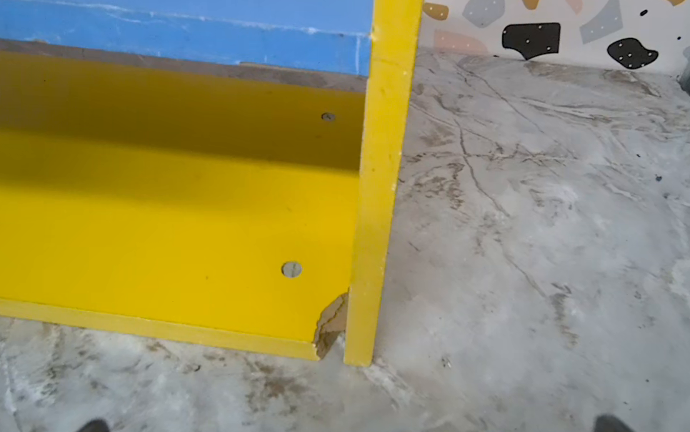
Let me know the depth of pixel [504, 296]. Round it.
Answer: 25 centimetres
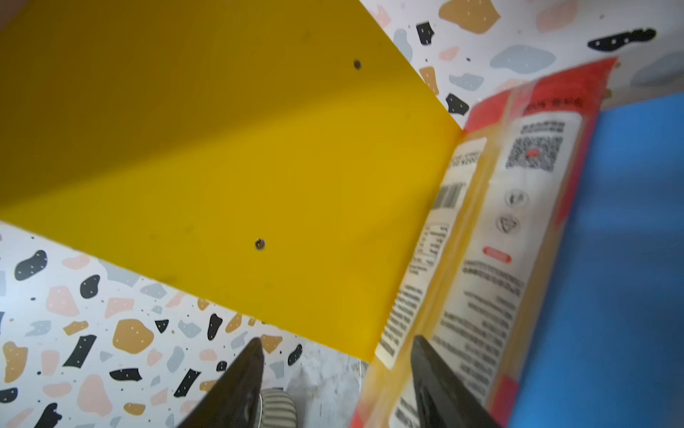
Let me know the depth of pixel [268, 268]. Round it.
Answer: 14 centimetres
